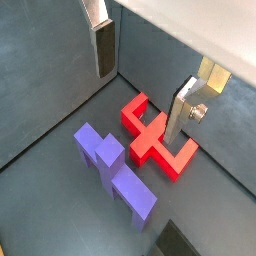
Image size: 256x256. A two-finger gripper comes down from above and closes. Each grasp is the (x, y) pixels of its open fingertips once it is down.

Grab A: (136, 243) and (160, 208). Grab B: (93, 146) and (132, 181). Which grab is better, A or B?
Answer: B

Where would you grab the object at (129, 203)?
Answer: [[88, 178], [132, 150]]

